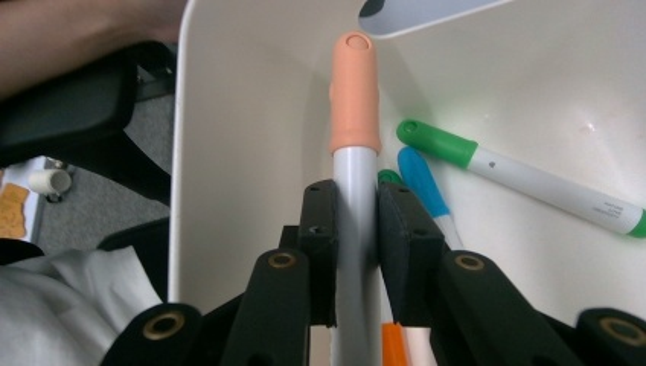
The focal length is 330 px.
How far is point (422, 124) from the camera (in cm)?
19.7
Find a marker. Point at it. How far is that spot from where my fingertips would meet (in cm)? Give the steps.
Where the fingertips would meet: at (348, 202), depth ≈ 11.2 cm
Marker: at (598, 208), depth ≈ 16.3 cm
Ahead = object depth − fingertip depth = 16.3 − 11.2 = 5.1 cm
Right of the fingertips ≈ 12.8 cm
Down from the fingertips ≈ 0.6 cm
Straight-line distance = √(ahead² + right² + down²) = √(5.1² + 12.8² + 0.6²) = 13.8 cm
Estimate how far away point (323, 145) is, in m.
0.17
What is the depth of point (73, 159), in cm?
35.3
